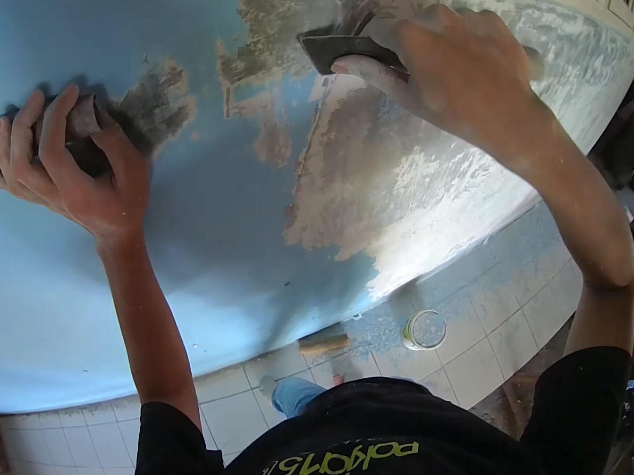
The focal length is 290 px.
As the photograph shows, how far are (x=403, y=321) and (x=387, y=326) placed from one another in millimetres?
82

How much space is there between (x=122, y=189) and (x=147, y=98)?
6.6cm

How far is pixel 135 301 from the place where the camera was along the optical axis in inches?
8.98

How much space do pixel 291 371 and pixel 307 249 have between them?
99.7 cm

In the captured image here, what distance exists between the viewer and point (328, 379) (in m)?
1.28

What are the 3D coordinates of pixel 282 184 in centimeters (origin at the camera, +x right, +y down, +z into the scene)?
(-3.8, -5.8, 31.4)

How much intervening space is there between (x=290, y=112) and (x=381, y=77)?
8.9cm

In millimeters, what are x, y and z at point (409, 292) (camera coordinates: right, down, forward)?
(487, 286, 1442)

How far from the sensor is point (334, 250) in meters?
0.55

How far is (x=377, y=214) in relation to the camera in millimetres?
502

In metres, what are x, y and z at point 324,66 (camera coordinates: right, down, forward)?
(0.009, -0.135, 0.201)

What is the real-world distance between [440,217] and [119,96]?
2.312 feet

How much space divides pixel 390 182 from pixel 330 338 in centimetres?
106.6

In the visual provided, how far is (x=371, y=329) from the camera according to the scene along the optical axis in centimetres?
136.0

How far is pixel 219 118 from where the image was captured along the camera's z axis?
20.3cm

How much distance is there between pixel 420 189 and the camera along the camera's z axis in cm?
49.0

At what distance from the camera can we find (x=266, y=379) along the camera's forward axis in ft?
4.12

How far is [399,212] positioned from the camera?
54.3cm
